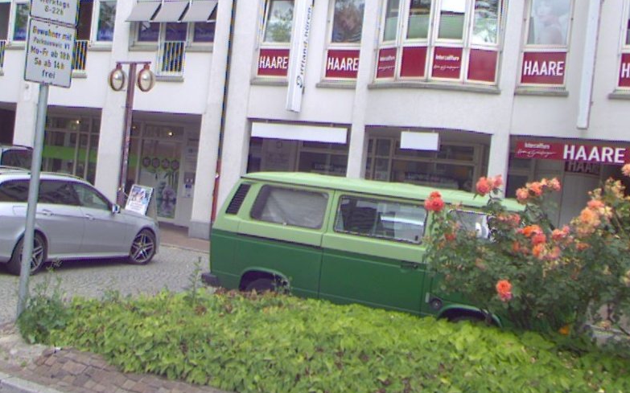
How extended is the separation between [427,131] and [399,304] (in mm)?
9655

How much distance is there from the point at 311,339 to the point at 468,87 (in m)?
12.0

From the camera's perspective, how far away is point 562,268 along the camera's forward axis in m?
6.94

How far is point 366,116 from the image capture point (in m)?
18.2

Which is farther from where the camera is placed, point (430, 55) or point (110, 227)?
point (430, 55)

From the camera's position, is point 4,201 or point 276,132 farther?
point 276,132

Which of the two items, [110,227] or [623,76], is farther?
[623,76]

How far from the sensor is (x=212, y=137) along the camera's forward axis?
19873mm

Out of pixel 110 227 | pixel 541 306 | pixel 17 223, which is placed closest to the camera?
pixel 541 306

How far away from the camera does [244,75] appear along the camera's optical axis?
64.3 ft

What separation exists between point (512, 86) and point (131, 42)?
10.1 m

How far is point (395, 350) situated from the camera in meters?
5.64

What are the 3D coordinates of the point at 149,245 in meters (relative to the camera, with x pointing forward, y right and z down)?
(14.15, -3.01, 0.86)

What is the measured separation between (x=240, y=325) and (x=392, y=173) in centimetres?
1493

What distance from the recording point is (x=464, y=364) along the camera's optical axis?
5.62 meters

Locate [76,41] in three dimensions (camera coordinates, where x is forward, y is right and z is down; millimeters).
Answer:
(6537, -2014, -1262)

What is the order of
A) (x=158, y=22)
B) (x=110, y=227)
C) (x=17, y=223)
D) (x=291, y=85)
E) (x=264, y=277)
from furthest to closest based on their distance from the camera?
(x=158, y=22) → (x=291, y=85) → (x=110, y=227) → (x=17, y=223) → (x=264, y=277)

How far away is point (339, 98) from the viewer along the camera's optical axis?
1863 cm

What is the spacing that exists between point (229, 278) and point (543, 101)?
9.43 metres

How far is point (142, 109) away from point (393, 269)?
13.4m

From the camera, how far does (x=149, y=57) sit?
20.8 meters

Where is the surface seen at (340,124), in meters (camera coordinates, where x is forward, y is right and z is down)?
(18.71, 0.57, -1.61)

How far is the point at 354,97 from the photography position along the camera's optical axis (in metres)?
18.4
